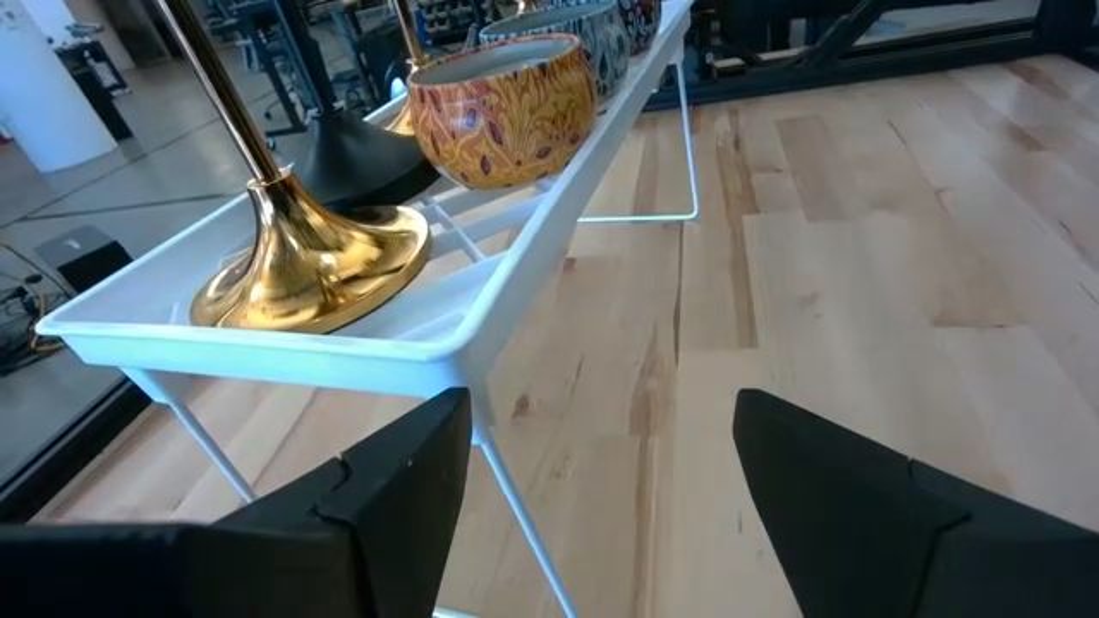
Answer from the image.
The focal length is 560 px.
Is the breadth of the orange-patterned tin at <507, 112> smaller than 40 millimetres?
no

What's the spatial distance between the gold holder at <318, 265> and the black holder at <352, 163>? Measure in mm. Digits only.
61

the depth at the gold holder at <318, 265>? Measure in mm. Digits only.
139

